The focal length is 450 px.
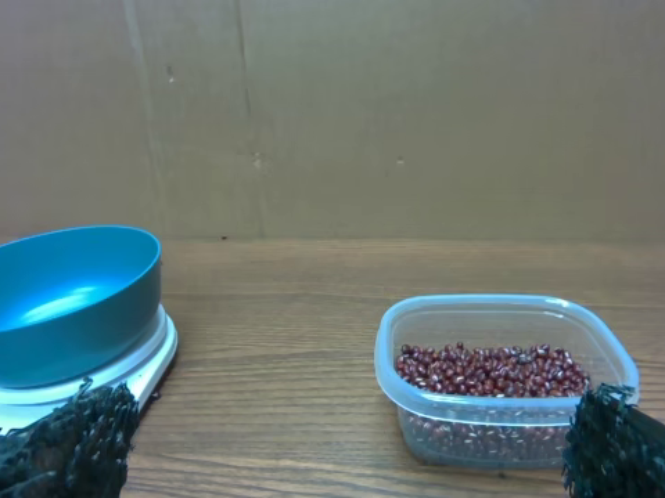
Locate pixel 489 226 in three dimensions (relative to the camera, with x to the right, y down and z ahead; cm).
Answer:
(21.5, -3.1, 60.3)

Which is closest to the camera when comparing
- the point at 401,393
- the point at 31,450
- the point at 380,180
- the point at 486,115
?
the point at 31,450

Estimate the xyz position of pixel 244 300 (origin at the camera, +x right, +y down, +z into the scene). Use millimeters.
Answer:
(-96, 57, 502)

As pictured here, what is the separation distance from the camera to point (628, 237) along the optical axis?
583 millimetres

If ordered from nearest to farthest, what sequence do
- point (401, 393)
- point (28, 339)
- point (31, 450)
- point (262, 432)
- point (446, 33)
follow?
1. point (31, 450)
2. point (401, 393)
3. point (28, 339)
4. point (262, 432)
5. point (446, 33)

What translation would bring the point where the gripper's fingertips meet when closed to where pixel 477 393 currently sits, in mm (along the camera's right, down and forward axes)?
(90, 61, 196)

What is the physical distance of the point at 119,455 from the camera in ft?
0.301

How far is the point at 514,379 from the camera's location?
0.304 metres

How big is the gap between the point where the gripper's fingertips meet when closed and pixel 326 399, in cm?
27.5

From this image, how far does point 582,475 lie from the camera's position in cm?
8.9

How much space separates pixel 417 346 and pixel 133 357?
22.2cm

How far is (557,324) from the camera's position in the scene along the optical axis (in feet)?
1.081

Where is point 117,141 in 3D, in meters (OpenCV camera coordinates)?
(-0.290, -0.145, 0.623)

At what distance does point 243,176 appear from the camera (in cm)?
62.0

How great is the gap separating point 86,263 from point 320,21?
363 mm

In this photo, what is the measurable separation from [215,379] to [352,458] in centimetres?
14.2

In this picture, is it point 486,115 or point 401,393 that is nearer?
point 401,393

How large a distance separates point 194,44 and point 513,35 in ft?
1.236

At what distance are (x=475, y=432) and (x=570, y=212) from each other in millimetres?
424

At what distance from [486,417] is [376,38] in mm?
439

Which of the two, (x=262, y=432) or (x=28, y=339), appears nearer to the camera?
(x=28, y=339)

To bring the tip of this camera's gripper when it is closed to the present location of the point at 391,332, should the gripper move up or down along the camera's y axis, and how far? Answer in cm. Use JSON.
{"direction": "down", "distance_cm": 2.5}

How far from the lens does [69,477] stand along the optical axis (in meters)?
0.079

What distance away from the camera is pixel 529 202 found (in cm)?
58.1

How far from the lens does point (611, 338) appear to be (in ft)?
0.945

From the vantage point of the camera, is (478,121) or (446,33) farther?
(478,121)

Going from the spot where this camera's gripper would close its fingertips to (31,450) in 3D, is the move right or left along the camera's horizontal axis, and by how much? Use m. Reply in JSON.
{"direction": "left", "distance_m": 0.050}
